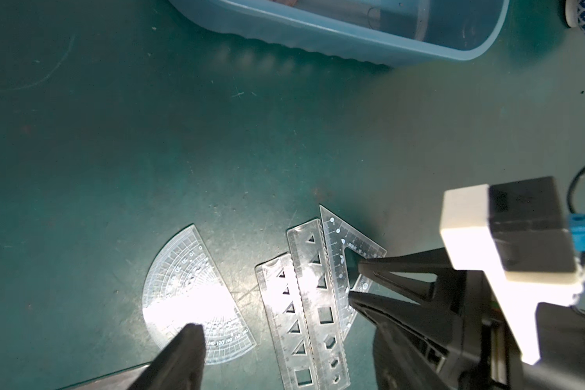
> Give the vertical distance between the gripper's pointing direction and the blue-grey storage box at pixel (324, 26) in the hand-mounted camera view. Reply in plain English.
3.9 inches up in the tool frame.
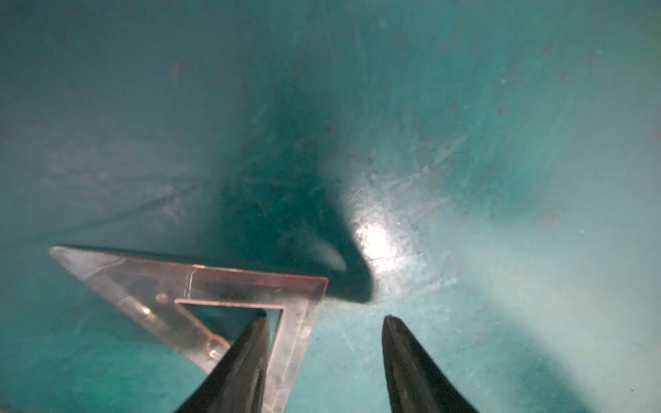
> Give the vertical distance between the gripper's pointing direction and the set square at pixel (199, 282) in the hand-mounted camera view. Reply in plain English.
1.1 inches up in the tool frame.
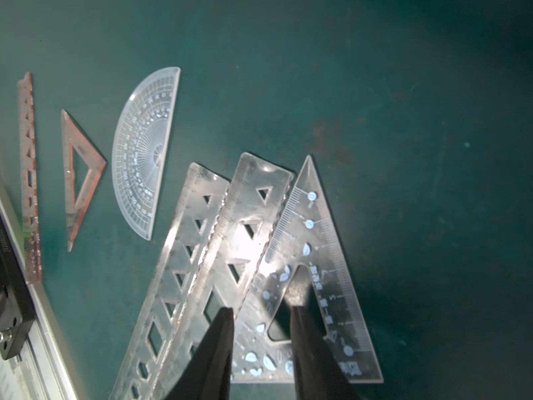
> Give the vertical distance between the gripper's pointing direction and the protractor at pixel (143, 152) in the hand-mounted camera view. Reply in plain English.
1.7 inches up in the tool frame.
